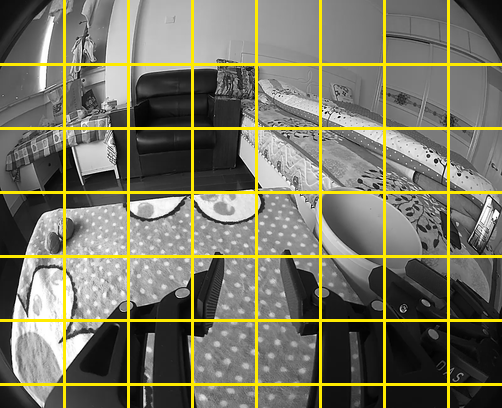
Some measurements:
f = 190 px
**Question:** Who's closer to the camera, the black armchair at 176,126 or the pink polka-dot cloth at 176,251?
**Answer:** the pink polka-dot cloth

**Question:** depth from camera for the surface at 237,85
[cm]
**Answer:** 143.6cm

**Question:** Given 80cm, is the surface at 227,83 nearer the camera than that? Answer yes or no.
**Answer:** no

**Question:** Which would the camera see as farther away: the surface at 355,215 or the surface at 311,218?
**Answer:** the surface at 311,218

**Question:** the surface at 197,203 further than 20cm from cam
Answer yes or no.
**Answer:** yes

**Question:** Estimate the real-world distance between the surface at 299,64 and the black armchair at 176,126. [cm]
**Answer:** 145.1cm

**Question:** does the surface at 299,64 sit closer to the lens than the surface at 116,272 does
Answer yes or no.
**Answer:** no

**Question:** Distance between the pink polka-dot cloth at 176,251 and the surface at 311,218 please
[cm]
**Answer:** 56.4cm

